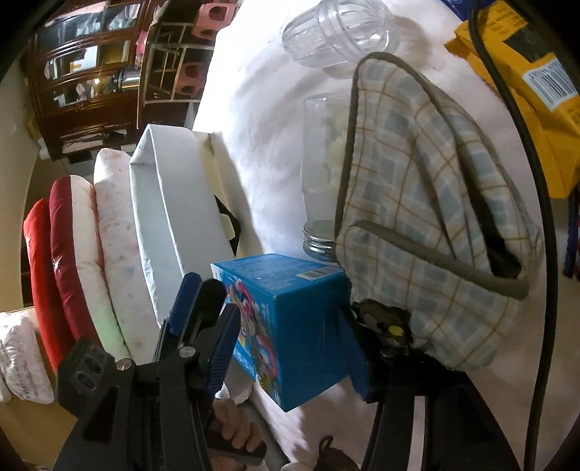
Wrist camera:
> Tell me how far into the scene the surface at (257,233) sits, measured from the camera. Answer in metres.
Roughly 0.213m.
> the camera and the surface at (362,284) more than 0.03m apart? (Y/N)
Y
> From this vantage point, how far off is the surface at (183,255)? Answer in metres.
Around 0.189m.
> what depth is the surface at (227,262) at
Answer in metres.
0.166m from the camera.
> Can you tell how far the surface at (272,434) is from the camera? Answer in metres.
Roughly 0.353m.
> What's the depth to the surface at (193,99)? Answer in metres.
About 1.339m.
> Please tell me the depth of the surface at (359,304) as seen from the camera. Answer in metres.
0.079m from the camera.
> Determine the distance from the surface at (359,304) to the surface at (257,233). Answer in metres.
My estimate is 0.149m.
